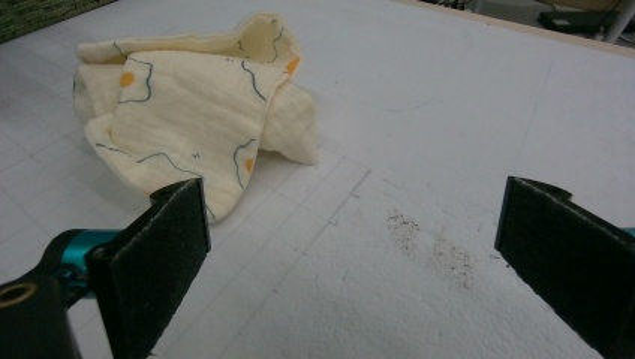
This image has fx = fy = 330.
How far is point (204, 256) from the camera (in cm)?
9.3
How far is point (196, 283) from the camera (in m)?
0.157
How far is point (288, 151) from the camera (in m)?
0.202
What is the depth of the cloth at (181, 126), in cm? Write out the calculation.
True size ≈ 12.6 cm
Endpoints: (89, 142), (312, 104)
Size in pixels = √((312 - 89)² + (142 - 104)²) = 226 px
Distance from the camera = focal length × true size / size in pixels = 330 × 12.6 / 226 = 18.4 cm
